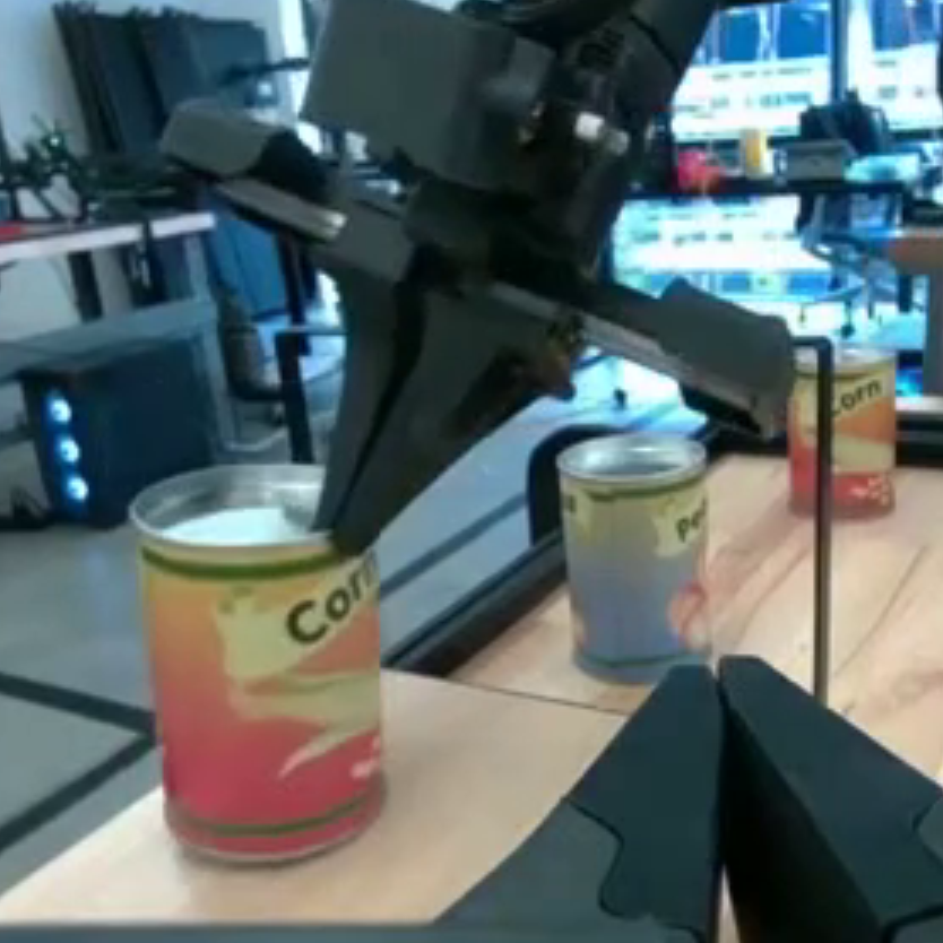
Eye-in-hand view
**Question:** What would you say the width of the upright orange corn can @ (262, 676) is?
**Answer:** 7 centimeters.

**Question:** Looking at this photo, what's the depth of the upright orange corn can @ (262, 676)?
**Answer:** 32 centimeters.

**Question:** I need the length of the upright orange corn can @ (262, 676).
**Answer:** 12 centimeters.

